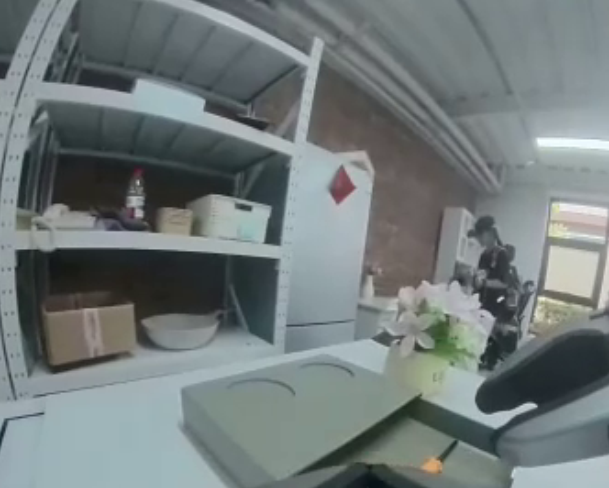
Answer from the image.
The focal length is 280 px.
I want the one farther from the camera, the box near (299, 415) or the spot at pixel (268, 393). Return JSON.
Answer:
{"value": "spot at pixel (268, 393)"}
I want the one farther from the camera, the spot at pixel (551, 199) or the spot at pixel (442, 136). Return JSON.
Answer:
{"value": "spot at pixel (551, 199)"}
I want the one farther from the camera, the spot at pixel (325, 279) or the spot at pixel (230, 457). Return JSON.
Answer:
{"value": "spot at pixel (325, 279)"}
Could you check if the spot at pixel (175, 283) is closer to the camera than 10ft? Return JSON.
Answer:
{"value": true}
